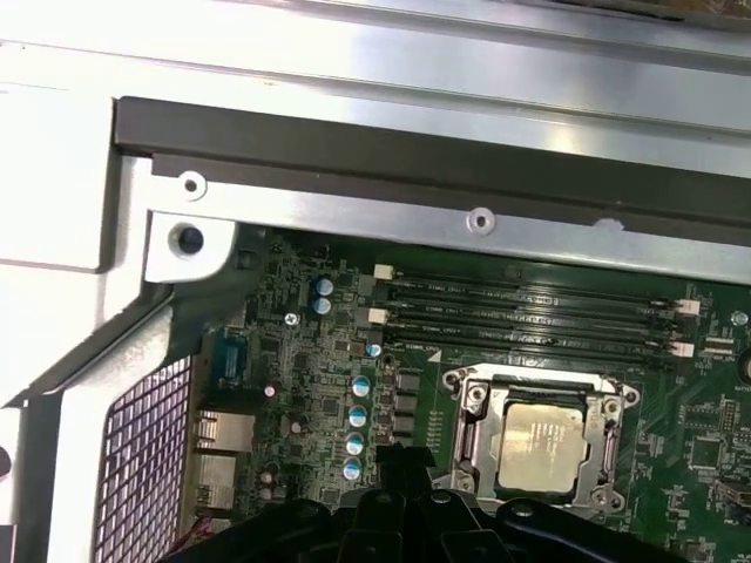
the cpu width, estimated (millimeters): 44
